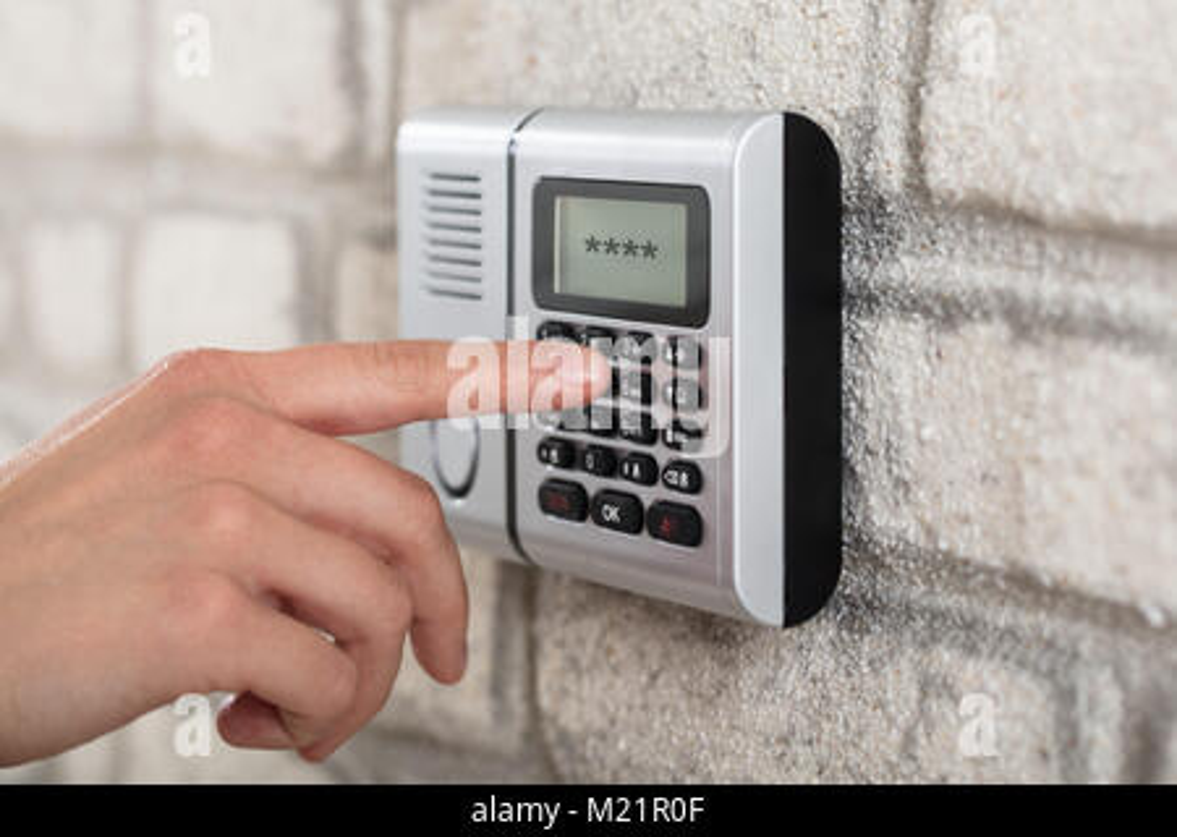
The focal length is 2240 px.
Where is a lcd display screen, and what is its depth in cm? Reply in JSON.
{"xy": [621, 249], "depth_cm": 53.1}
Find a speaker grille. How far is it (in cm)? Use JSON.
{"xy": [453, 236], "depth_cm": 57.7}
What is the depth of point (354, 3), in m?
0.64
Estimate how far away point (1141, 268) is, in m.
0.48
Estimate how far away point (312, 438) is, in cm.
52.0
